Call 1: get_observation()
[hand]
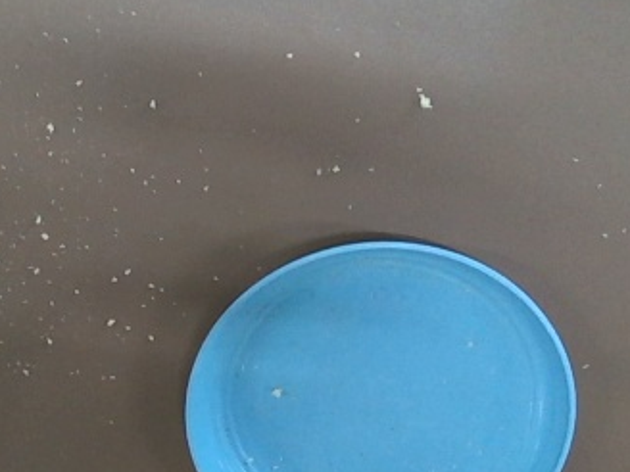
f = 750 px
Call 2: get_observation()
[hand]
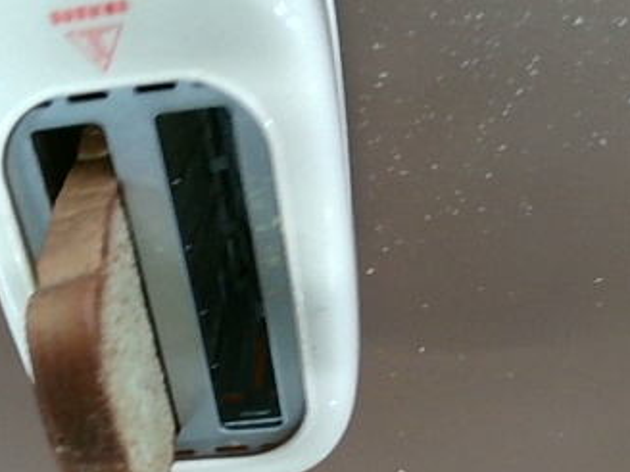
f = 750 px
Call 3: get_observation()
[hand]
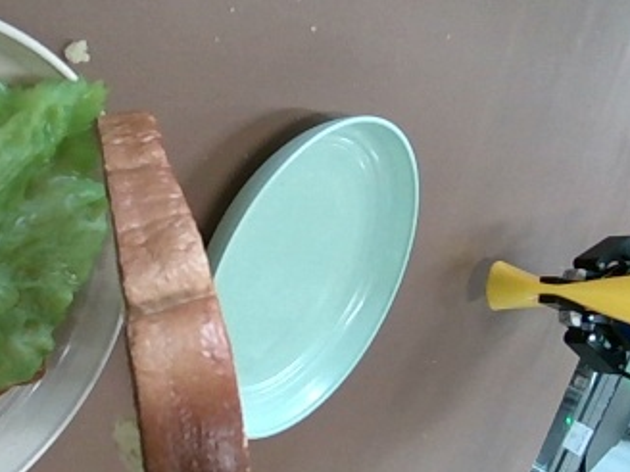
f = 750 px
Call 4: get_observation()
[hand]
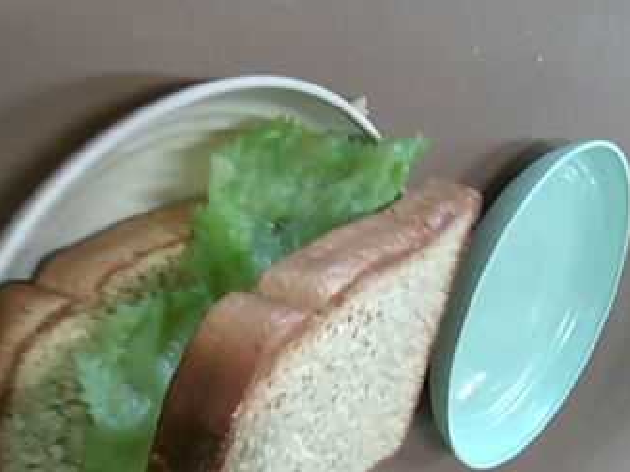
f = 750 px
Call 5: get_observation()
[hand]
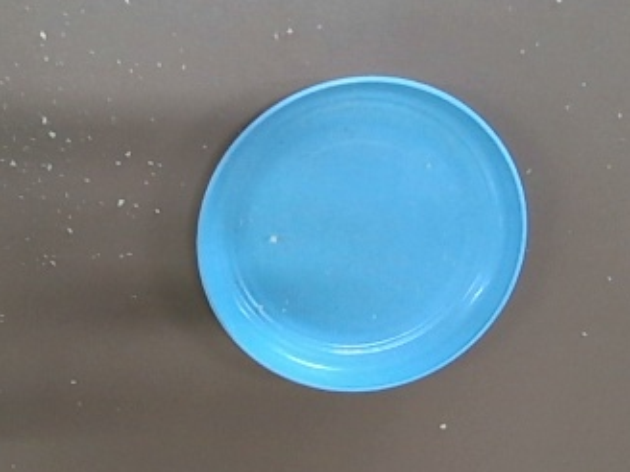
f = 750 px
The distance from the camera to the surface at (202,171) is 0.448m.
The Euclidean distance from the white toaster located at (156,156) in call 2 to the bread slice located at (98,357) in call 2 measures 0.073m.
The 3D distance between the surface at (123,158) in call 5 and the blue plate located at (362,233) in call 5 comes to 0.152m.
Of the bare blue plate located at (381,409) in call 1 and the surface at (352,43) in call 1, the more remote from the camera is the bare blue plate located at (381,409) in call 1.
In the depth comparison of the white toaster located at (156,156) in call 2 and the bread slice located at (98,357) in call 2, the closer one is the bread slice.
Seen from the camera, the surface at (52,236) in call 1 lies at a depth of 0.369m.
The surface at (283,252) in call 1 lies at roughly 0.377m from the camera.
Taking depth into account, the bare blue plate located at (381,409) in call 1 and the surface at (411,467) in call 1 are 0.040m apart.
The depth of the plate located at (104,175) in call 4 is 0.197m.
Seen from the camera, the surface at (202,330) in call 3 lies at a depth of 0.139m.
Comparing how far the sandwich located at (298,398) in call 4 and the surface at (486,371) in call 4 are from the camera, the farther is the surface at (486,371) in call 4.
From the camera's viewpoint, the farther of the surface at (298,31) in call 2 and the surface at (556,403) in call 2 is the surface at (556,403) in call 2.
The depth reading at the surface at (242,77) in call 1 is 0.350m.
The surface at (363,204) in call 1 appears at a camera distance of 0.371m.
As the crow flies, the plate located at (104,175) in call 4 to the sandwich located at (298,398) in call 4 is 0.078m.
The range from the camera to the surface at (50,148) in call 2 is 0.248m.
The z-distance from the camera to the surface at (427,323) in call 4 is 0.239m.
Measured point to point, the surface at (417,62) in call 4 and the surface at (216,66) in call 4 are 0.108m apart.
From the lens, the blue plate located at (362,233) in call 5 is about 0.467m away.
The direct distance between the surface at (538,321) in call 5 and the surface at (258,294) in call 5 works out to 0.191m.
